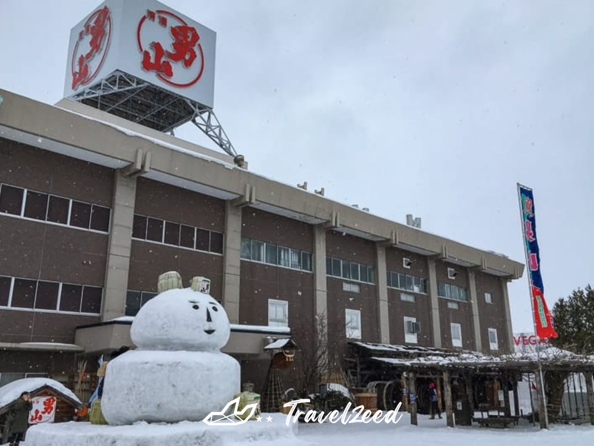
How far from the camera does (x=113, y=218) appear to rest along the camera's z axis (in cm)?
2316

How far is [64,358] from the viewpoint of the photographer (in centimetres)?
2114

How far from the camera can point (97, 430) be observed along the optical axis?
9.94m

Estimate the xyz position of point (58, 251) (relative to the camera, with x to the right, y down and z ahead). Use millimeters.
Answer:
(-8979, 1058, 21585)

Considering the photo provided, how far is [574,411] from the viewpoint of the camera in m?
31.4

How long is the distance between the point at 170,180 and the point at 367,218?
43.0ft

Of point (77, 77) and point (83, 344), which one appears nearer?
point (83, 344)

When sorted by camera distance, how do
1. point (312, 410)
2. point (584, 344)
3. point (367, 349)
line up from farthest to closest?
point (584, 344), point (367, 349), point (312, 410)

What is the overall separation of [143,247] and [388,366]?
50.6 ft

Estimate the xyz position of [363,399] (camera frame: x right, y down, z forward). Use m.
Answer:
(3.24, 8.60, 27.88)

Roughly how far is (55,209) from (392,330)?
2128 cm

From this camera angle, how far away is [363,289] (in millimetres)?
34027

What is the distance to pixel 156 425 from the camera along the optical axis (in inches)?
399

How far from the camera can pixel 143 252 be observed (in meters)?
24.1

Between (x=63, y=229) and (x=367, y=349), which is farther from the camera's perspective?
(x=367, y=349)

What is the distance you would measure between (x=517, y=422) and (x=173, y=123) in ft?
82.1

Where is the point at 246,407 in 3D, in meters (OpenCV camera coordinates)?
(-1.00, 3.66, 11.38)

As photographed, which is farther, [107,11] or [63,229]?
[107,11]

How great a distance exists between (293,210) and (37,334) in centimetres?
1360

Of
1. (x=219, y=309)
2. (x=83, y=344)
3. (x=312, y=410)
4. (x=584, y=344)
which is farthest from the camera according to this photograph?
(x=584, y=344)

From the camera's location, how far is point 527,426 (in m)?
23.3

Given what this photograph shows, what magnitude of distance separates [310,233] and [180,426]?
22.3 metres

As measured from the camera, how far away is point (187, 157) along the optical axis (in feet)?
82.1
